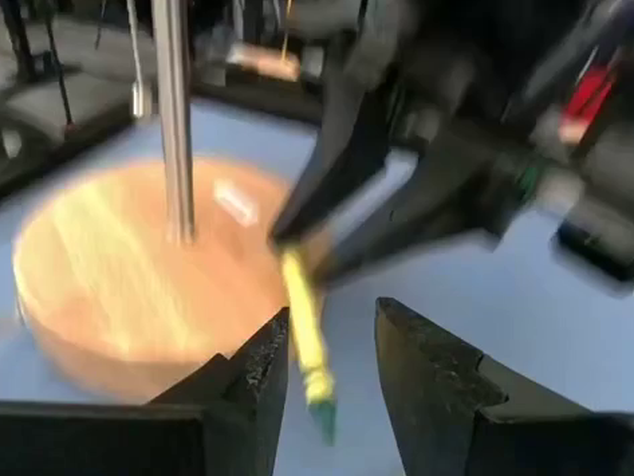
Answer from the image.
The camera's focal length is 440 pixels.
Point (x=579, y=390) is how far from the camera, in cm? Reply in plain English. It's roughly 20.0 centimeters from the lens.
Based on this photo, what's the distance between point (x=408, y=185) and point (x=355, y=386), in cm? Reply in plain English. Estimated: 8.6 centimeters.
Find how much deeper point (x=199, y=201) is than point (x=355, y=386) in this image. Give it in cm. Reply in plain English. Just about 3.1 centimeters.
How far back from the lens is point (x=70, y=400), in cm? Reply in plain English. 16.2 centimeters or so.
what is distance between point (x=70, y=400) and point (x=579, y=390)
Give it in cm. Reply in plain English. Around 21.6 centimeters.
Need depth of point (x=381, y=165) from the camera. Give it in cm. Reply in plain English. Estimated at 20.6 centimeters.
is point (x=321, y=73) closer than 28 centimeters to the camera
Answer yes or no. Yes
